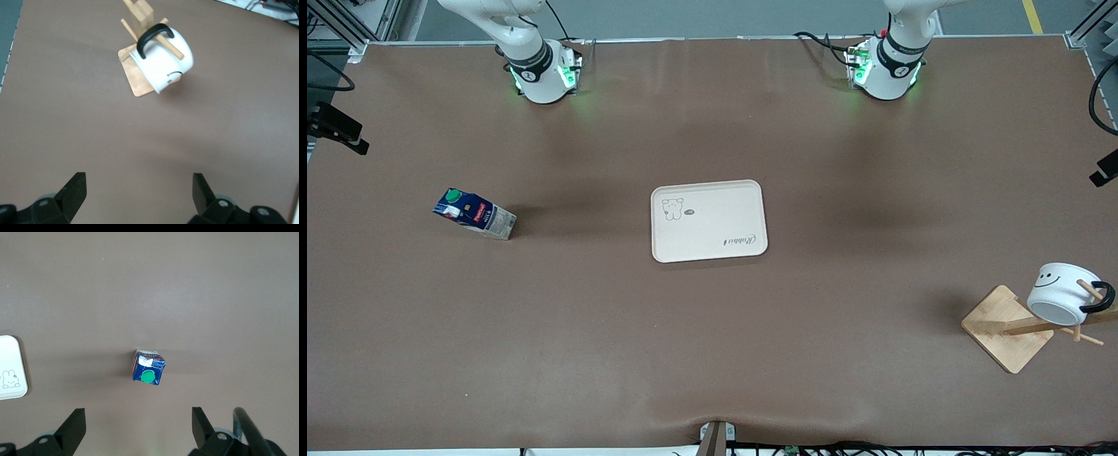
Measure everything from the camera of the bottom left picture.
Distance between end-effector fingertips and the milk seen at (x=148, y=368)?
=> Approximately 276 millimeters.
